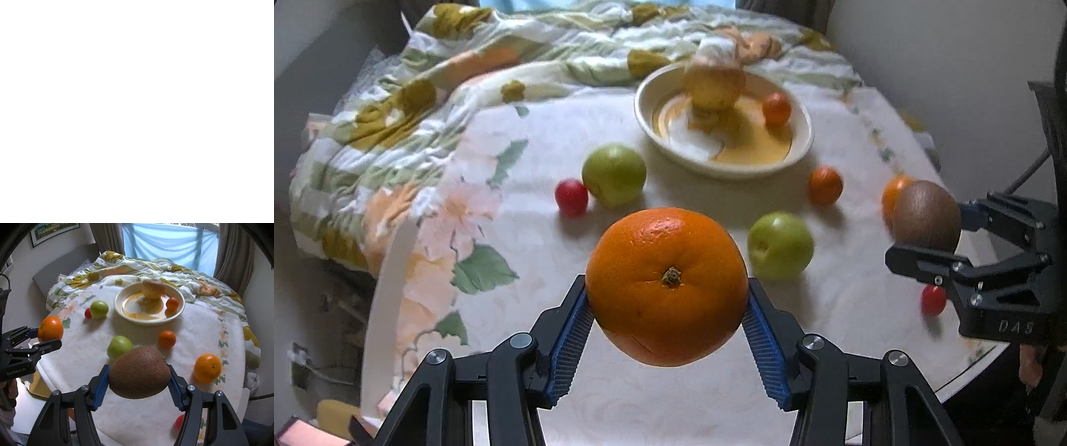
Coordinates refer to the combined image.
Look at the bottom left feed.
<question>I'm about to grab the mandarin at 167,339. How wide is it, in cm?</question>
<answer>Looks like 3.7 centimeters.</answer>
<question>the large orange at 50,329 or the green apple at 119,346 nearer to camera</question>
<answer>It looks like the large orange is nearer.</answer>
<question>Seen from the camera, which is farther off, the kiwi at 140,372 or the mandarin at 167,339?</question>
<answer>The mandarin is the farther one.</answer>
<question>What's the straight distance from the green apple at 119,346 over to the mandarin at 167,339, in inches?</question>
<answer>The distance is about 3.7 inches.</answer>
